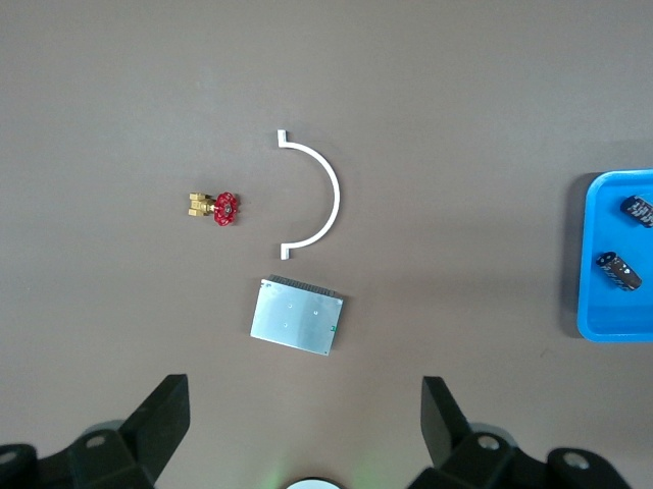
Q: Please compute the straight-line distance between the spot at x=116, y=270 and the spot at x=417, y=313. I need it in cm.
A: roughly 50.9 centimeters
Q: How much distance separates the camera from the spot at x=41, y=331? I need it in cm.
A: roughly 69.2 centimeters
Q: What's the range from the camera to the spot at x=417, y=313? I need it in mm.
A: roughly 647 millimeters
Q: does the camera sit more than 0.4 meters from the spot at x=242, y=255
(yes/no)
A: yes
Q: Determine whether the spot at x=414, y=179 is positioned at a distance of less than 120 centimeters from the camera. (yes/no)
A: yes
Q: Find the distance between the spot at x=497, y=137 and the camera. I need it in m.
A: roughly 0.590 meters
